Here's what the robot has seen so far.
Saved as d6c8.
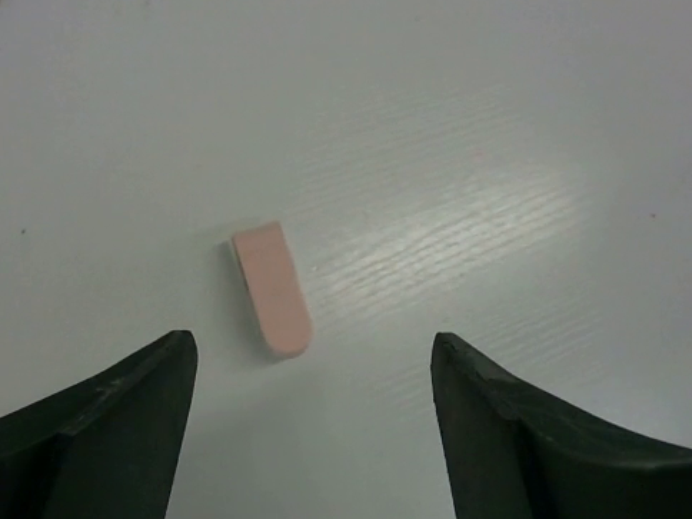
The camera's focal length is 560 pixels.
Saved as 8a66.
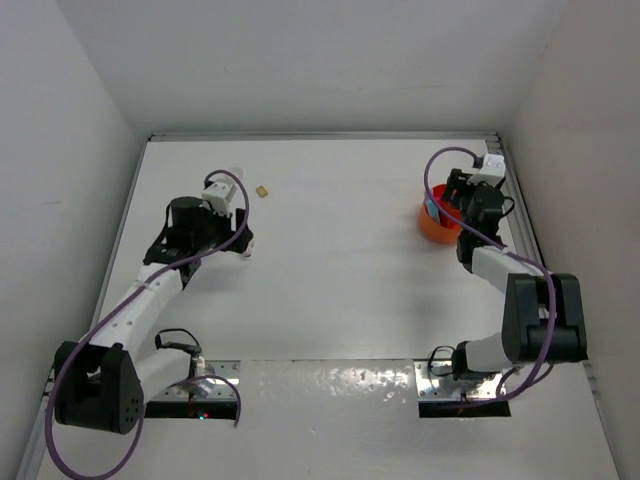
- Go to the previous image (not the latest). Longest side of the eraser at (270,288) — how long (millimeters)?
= 61
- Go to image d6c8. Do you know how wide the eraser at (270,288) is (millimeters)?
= 22
